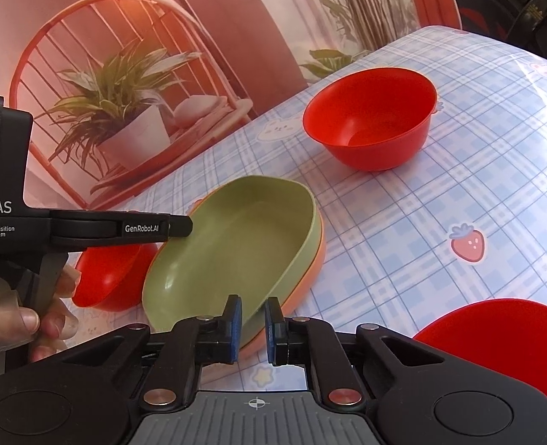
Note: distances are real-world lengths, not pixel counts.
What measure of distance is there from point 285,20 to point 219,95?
0.195 meters

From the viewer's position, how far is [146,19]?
423 mm

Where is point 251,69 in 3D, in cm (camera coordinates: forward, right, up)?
(55.0, -3.8, 29.0)

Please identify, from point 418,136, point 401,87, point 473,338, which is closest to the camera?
point 473,338

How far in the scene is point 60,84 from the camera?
1.444 feet

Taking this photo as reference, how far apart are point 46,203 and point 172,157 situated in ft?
1.076

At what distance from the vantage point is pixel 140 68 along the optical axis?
1.571 ft

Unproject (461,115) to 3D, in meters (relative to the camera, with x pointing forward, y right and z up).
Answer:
(0.259, 0.187, 0.106)

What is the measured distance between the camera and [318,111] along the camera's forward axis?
0.285 meters

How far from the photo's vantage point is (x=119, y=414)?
4.6cm

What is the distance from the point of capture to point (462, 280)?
17.6cm

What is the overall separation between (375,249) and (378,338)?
0.495 feet

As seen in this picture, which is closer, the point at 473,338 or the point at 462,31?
the point at 473,338

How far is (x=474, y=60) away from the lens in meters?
0.298

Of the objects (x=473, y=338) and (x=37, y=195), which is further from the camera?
(x=37, y=195)

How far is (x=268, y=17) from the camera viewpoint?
485 millimetres

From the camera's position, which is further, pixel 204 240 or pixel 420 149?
pixel 420 149

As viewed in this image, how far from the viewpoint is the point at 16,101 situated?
0.420 metres

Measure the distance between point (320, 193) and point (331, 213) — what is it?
2.9 centimetres

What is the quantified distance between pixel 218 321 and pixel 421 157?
23.4 centimetres

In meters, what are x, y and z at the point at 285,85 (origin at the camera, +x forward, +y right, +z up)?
(0.589, 0.026, 0.274)

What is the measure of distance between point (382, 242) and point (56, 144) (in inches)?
24.34

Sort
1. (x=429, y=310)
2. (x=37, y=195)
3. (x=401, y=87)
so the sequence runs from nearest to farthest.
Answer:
(x=429, y=310), (x=401, y=87), (x=37, y=195)
